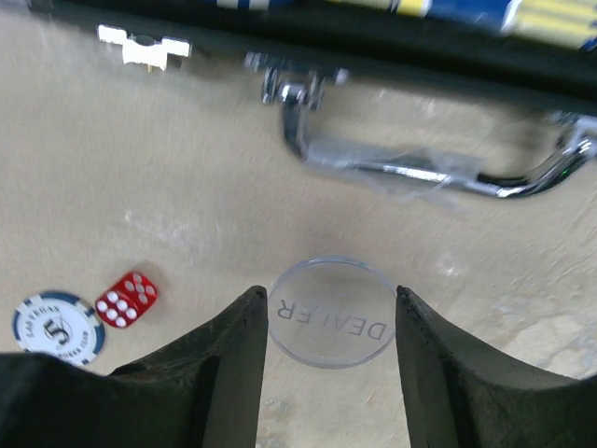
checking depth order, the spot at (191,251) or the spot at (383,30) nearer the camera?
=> spot at (383,30)
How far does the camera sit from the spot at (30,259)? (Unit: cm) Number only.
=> 19
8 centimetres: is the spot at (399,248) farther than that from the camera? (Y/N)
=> Y
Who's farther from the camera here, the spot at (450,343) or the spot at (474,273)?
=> spot at (474,273)
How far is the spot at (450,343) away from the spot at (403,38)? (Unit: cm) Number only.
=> 9
